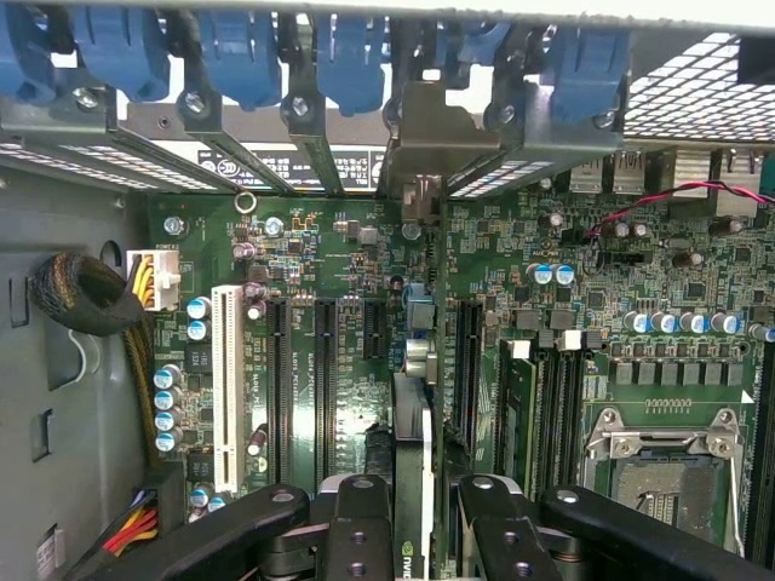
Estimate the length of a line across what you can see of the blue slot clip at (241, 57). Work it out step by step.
True size: about 1.2 cm
Edge pixels: (205, 63), (274, 52)
Size in pixels = sqrt((274 - 205)^2 + (63 - 52)^2) = 70 px
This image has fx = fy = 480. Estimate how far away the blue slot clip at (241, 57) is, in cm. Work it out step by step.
Depth = focal length * true size / size in pixels = 480 * 1.2 / 70 = 8.2 cm
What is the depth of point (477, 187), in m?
0.16
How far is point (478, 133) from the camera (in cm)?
10.0
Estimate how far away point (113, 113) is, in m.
0.09
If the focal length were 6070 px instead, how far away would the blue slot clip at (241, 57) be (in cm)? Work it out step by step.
Depth = focal length * true size / size in pixels = 6070 * 1.2 / 70 = 104.1 cm
